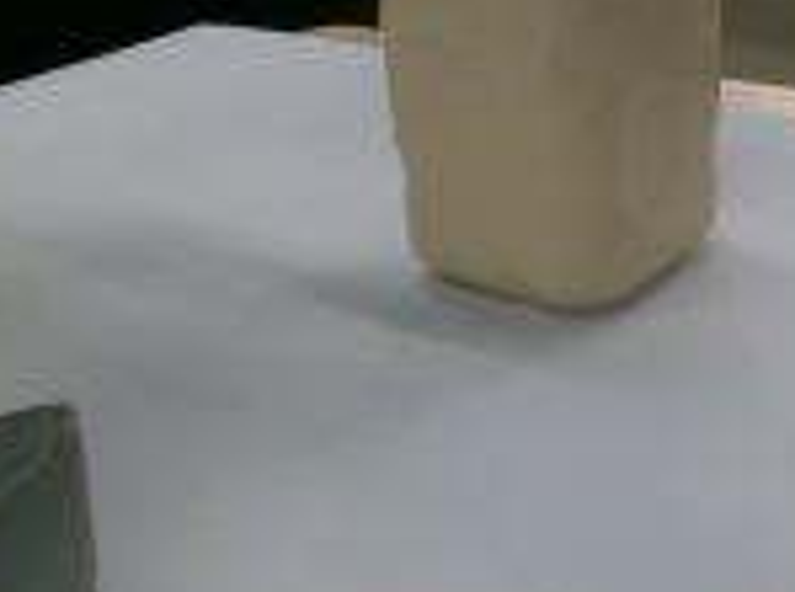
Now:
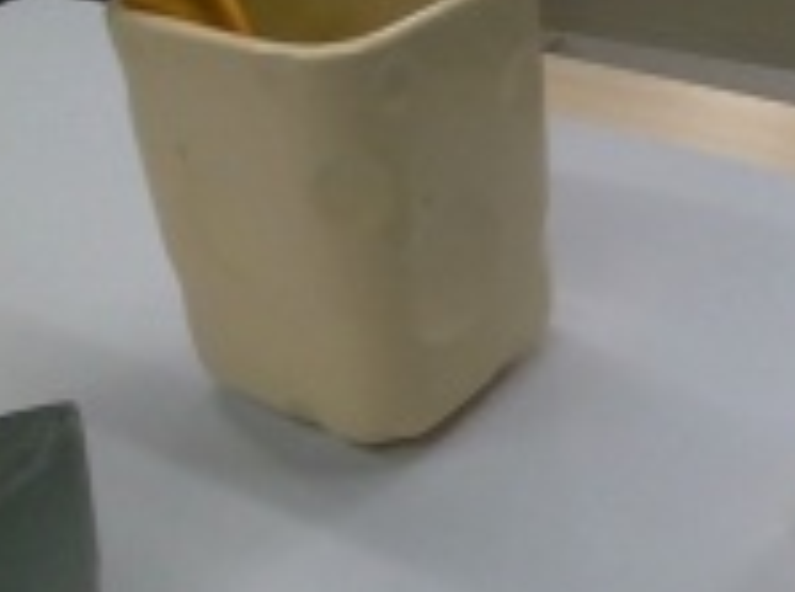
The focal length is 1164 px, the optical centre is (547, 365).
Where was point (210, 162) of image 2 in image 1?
[455, 50]
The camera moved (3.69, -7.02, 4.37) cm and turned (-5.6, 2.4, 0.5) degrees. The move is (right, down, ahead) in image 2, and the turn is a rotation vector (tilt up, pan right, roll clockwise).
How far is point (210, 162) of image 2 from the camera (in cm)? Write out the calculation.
Match in image 1: (455, 50)
Lens distortion: small
Without the rotation = (455, 50) rotated by (5.6, -2.4, -0.5) degrees = (399, -76)
Parallax in y = -76 - 162 = -238 px
Pixels from centre = -76 - 365 = -441 px
Depth = (focal length * move down - pixels from centre * move ahead) / parallax = (1164 * (-7.02) - (-441) * 4.37) / (-238) = (-8171.28 - (-1927.17)) / (-238) = -6244.11 / (-238) = 26.2 cm
